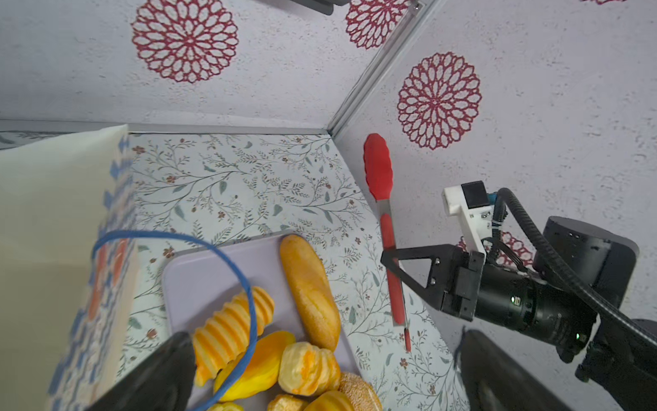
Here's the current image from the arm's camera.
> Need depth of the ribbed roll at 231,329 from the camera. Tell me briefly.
Depth: 15.7 inches.
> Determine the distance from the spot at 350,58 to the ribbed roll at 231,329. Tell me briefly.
Estimated: 23.7 inches.
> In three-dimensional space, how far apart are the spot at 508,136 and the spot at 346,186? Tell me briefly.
approx 15.2 inches
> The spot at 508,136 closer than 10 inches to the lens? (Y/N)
N.
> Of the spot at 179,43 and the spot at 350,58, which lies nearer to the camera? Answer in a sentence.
It's the spot at 179,43.
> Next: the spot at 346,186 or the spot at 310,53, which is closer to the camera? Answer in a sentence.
That would be the spot at 310,53.
